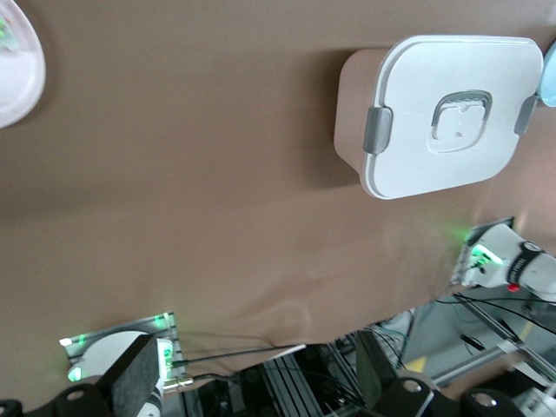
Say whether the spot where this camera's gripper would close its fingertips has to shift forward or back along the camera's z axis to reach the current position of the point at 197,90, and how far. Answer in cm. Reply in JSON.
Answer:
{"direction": "forward", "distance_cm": 33.5}

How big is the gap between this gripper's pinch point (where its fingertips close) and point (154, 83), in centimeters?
42.6

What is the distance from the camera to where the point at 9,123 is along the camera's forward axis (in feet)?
1.358

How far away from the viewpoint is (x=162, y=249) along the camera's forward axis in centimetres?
60.2

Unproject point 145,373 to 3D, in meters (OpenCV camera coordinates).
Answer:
(-0.055, 0.065, 0.136)

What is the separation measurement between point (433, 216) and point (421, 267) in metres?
0.173

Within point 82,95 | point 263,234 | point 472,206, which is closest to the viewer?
point 82,95

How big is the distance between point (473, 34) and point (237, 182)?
21.32 inches

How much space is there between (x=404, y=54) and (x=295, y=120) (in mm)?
210

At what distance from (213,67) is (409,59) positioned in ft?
0.897

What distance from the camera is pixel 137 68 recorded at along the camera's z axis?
455mm

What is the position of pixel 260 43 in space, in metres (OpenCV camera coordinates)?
(-0.031, -0.254, 0.503)

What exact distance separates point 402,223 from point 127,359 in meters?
0.798

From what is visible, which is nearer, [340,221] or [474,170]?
[474,170]

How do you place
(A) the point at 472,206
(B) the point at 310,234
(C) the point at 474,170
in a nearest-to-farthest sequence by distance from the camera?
1. (C) the point at 474,170
2. (B) the point at 310,234
3. (A) the point at 472,206

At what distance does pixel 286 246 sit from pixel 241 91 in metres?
0.331

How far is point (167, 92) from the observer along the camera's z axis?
1.586ft

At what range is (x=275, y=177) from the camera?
625mm

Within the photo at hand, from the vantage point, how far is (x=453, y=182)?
0.575 m

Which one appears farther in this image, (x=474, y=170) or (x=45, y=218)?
(x=474, y=170)

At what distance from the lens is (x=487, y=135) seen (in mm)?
549

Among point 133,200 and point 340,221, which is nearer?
point 133,200

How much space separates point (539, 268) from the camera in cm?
83.9

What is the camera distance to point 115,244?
561 millimetres

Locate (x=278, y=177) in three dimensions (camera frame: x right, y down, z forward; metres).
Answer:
(-0.005, -0.064, 0.628)

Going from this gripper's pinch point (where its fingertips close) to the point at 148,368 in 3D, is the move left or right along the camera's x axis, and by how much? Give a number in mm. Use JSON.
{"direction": "left", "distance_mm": 45}

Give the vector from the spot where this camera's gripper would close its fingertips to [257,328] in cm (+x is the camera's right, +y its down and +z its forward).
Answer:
(-4.6, 21.7, 64.0)
